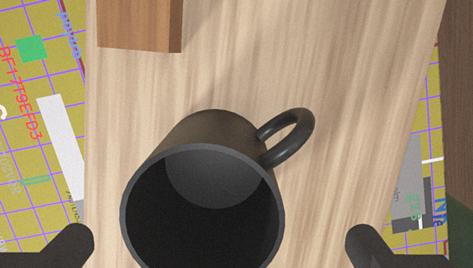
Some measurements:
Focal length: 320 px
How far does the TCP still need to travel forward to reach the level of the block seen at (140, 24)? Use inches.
3.0in.
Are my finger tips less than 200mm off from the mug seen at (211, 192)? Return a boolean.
True
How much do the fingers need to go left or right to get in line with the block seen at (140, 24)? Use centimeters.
5.0cm left.
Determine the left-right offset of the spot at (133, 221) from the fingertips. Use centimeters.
4.9cm left.
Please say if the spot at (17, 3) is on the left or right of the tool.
Left.
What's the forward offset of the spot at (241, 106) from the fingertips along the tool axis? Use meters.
0.121m.
